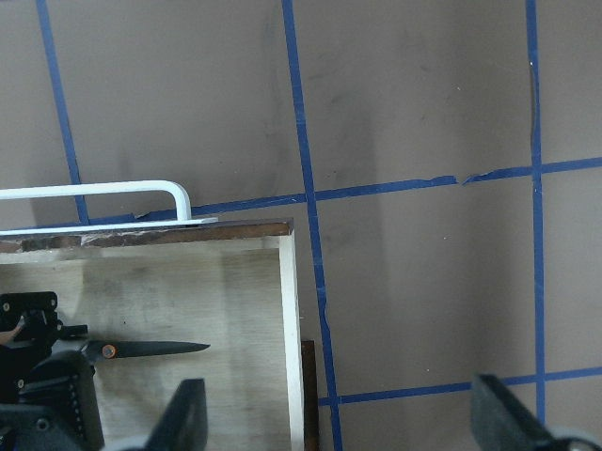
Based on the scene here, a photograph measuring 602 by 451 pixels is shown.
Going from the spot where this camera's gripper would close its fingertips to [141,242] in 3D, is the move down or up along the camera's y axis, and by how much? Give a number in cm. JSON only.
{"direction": "up", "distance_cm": 4.7}

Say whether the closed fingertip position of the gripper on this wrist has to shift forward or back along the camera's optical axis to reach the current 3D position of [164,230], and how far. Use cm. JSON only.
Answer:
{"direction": "forward", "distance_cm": 12.8}

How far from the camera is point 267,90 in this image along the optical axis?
1.449 ft

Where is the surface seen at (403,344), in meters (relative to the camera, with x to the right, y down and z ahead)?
(0.109, 0.138, 0.491)

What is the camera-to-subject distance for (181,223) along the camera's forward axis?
31.0cm

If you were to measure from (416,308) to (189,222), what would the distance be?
0.936 feet

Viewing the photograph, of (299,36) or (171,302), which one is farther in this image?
(299,36)

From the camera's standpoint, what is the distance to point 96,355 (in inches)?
13.87

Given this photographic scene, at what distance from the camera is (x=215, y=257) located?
352mm

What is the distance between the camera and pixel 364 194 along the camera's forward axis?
0.461m

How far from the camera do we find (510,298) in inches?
18.94

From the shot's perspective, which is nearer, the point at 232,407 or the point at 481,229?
the point at 232,407

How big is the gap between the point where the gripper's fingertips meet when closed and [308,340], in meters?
0.339

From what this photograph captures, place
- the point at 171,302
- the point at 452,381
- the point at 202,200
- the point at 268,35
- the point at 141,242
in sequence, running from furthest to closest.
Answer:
the point at 452,381
the point at 202,200
the point at 268,35
the point at 171,302
the point at 141,242

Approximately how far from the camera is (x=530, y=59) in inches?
17.13

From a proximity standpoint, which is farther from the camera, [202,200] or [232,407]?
[202,200]

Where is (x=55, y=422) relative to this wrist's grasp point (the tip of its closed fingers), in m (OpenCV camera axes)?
(-0.145, 0.046, 0.071)

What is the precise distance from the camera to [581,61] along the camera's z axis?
0.435 m

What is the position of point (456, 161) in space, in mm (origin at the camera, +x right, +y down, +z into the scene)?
(157, -65, 454)

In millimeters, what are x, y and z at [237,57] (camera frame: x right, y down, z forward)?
(-69, -166, 436)

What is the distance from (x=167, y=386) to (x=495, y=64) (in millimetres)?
432

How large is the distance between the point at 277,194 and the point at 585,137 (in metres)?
0.326

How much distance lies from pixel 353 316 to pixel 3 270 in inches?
13.20

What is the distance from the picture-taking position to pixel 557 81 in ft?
1.440

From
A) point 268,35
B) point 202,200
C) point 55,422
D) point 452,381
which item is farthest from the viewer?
point 452,381

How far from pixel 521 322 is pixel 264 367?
304 mm

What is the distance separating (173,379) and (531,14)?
47.8 centimetres
